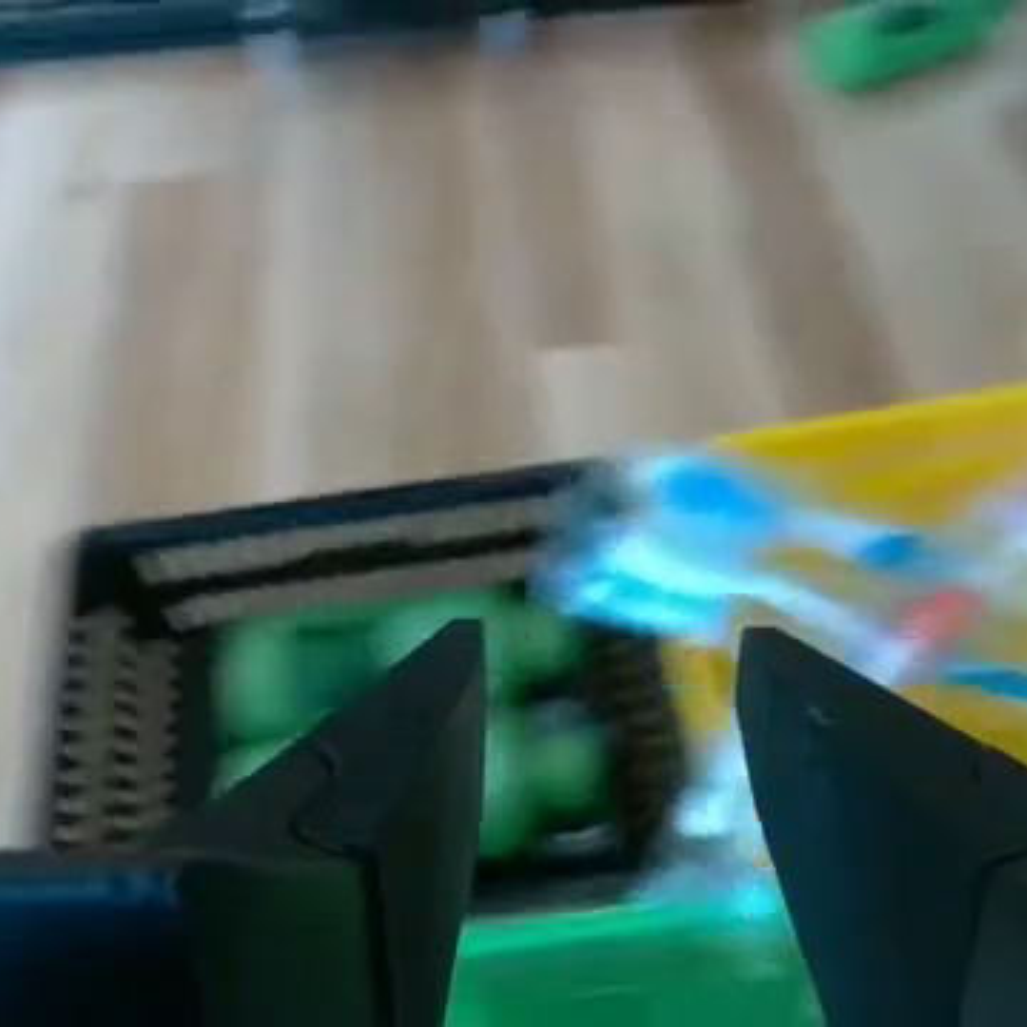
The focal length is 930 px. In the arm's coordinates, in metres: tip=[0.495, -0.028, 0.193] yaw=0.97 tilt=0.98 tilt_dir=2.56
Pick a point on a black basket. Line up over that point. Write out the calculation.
Black basket: at (178, 574)
Spot straight below the gripper: (591, 916)
Error right in the image: about -0.114 m
Error up in the image: about 0.094 m
Image right, in the arm's axes = (cos(yaw), sin(yaw)) = (cos(0.97), sin(0.97)) = (0.565, 0.825)
Image up, in the arm's axes = (-sin(yaw), cos(yaw)) = (-0.825, 0.565)
Move = error right * image right + error up * image up = -0.114 * (0.565, 0.825) + 0.094 * (-0.825, 0.565) = (-0.142, -0.041) m
Goal = tip + move = (0.495, -0.028) + (-0.142, -0.041) = (0.353, -0.069) m
Distance to move = sqrt((-0.142)^2 + (-0.041)^2) = 0.148 m
Already lined up (within 0.02 m)? 0.148 >= 0.02, so no
